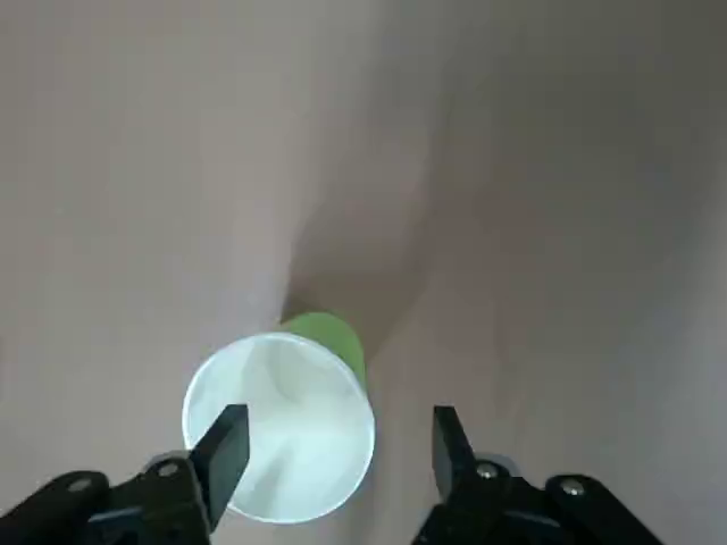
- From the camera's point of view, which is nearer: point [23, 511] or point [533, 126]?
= point [23, 511]
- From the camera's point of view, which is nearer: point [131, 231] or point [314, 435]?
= point [314, 435]
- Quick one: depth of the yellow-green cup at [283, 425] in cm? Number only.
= 22.3
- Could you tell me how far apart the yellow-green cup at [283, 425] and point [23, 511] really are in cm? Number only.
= 13.9
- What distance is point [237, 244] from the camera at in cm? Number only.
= 24.7
